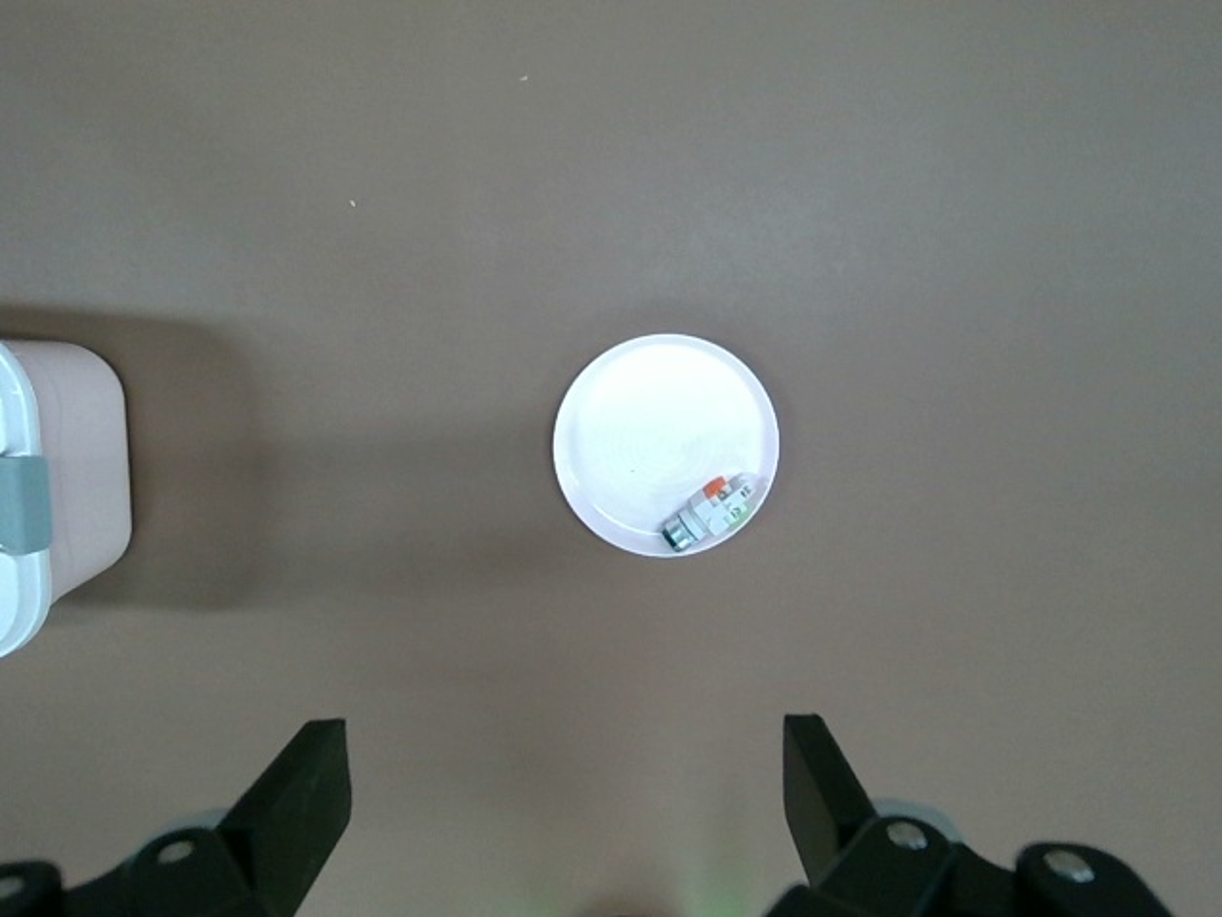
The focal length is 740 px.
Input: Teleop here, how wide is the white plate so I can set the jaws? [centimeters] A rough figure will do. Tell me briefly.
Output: roughly 19 centimeters
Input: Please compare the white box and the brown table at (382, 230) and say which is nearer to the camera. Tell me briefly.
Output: The white box is nearer the lens.
